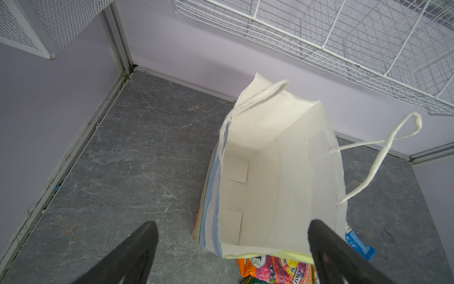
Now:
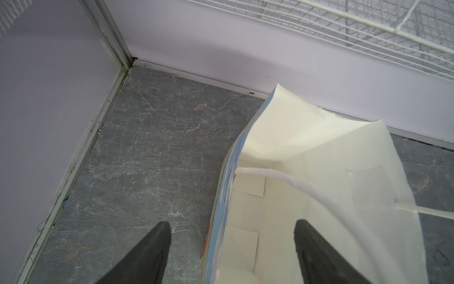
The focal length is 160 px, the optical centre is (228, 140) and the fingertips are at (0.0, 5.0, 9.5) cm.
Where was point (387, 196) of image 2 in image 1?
[326, 147]
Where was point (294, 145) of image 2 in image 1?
[269, 128]
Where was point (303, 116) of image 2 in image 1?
[273, 96]
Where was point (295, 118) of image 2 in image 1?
[267, 99]
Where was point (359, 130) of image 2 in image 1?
[309, 111]
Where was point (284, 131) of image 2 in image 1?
[261, 113]
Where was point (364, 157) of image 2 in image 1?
[311, 127]
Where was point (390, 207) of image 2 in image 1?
[327, 153]
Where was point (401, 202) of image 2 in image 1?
[332, 148]
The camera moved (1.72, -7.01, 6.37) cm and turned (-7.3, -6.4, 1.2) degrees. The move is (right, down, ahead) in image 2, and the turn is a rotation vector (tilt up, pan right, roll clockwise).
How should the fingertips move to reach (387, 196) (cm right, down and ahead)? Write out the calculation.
Match in image 1: (326, 147)
Lens distortion: small
With the camera's turn undone = (326, 147) rotated by (7.3, 6.4, -1.2) degrees = (353, 124)
Shift in y = 124 − 196 = -72 px
Pixels from centre = 124 − 140 = -16 px
Depth = (focal length × move down − pixels from centre × move ahead) ÷ shift = (160 × (-7.01) − (-16) × 6.37) ÷ (-72) = (-1121.6 − (-101.92)) ÷ (-72) = -1019.68 ÷ (-72) = 14.2 cm
Right of the camera ≈ 14.2 cm
Down from the camera ≈ 4.7 cm
Offset = (right, down, depth) − fingertips = (14.2, 4.7, 14.2) − (0.0, 5.0, 9.5) = (14.2, -0.3, 4.7) cm
Between the fingers? no
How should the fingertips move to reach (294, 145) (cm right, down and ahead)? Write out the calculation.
Match in image 1: (269, 128)
Lens distortion: small
With the camera's turn undone = (269, 128) rotated by (7.3, 6.4, -1.2) degrees = (289, 105)
Shift in y = 105 − 145 = -40 px
Pixels from centre = 105 − 140 = -35 px
Depth = (focal length × move down − pixels from centre × move ahead) ÷ shift = (160 × (-7.01) − (-35) × 6.37) ÷ (-40) = (-1121.6 − (-222.95)) ÷ (-40) = -898.65 ÷ (-40) = 22.5 cm
Right of the camera = (x − centre x) × depth ÷ focal length = (294 − 228) × 22.5 ÷ 160 = 9.3 cm
Down from the camera = (y − centre y) × depth ÷ focal length = (145 − 140) × 22.5 ÷ 160 = 0.7 cm
Offset = (right, down, depth) − fingertips = (9.3, 0.7, 22.5) − (0.0, 5.0, 9.5) = (9.3, -4.3, 13.0) cm
Between the fingers? no
